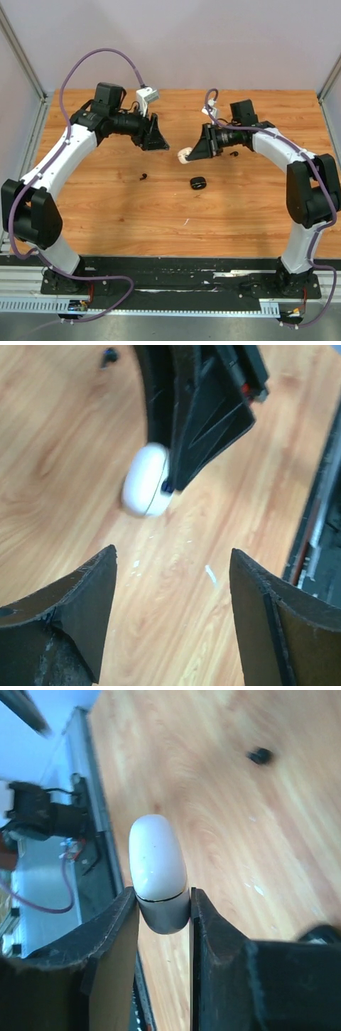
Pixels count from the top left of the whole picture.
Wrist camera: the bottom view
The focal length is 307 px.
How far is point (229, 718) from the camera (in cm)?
33.7
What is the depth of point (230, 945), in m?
0.078
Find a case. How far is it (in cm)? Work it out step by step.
Location: (157, 861)
Edges: (147, 815), (170, 933)
Span in the image = sqrt((170 - 147)^2 + (933 - 815)^2) = 120 px
Actual span ≈ 5.1 cm
Distance from the camera = focal length * actual span / span in the image = 307 * 5.1 / 120 = 13.0 cm
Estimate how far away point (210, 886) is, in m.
0.336
